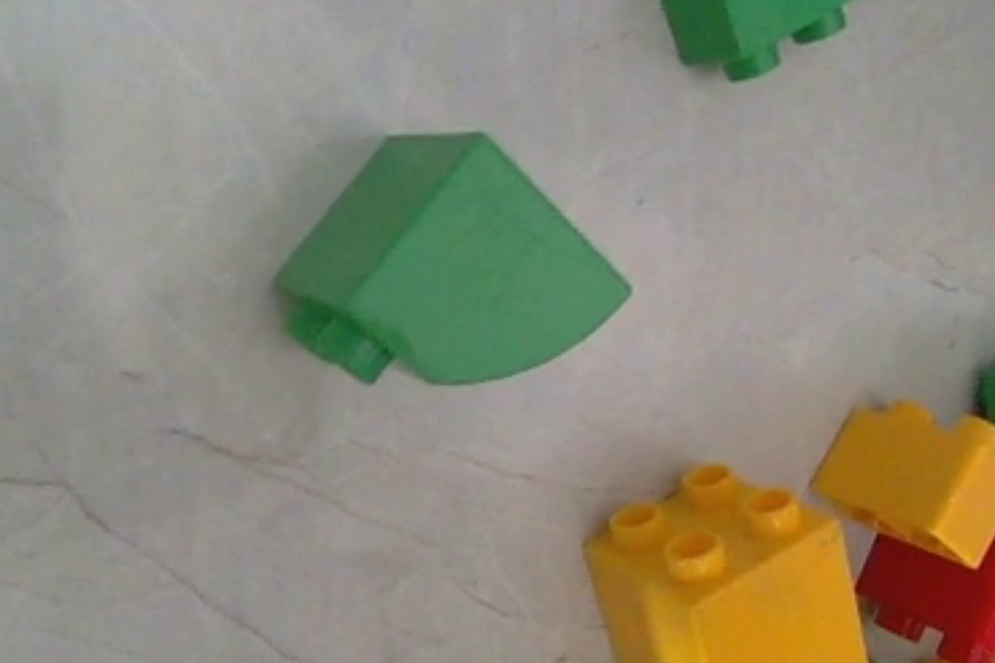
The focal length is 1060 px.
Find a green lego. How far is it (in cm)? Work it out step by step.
Position in the image: (443, 265)
Edges: (351, 373), (535, 190)
Size in pixels = sqrt((535 - 351)^2 + (373 - 190)^2) = 260 px
Physical size: about 3.3 cm
Distance from the camera = focal length * physical size / size in pixels = 1060 * 3.3 / 260 = 13.5 cm
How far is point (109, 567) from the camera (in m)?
0.150
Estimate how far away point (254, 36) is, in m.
0.147
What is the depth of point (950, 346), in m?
0.223
